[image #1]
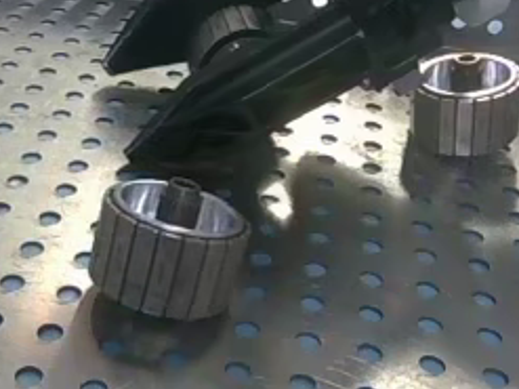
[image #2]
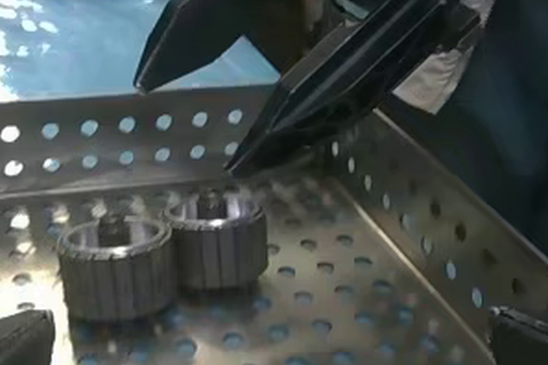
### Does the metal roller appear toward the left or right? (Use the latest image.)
Left.

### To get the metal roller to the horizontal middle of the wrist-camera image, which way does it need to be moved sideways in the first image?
Right.

